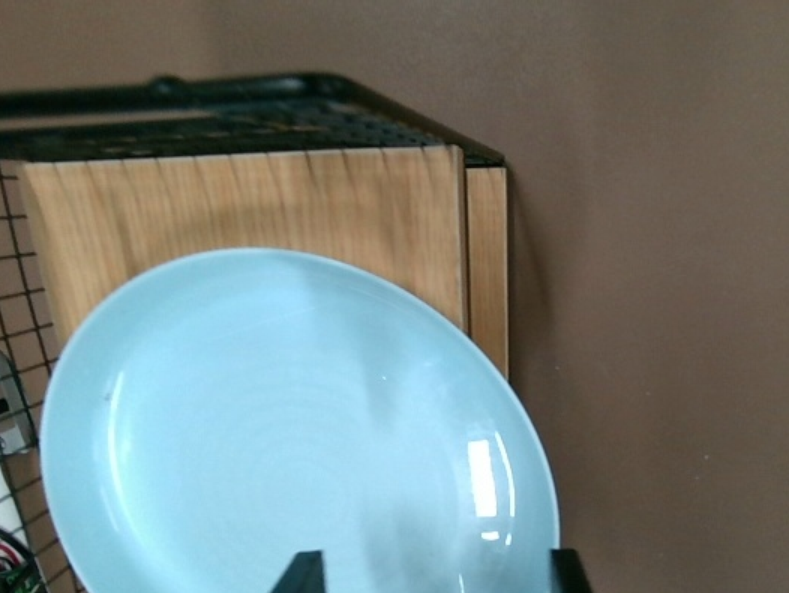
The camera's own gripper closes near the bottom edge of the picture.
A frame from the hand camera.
With respect to the gripper tips, the lateral displacement of the plate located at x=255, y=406 is 0.065 metres left.
In the camera picture, the vertical way to aim at the plate is up.
The along-axis distance from the fingertips to the plate works out to 0.044 metres.
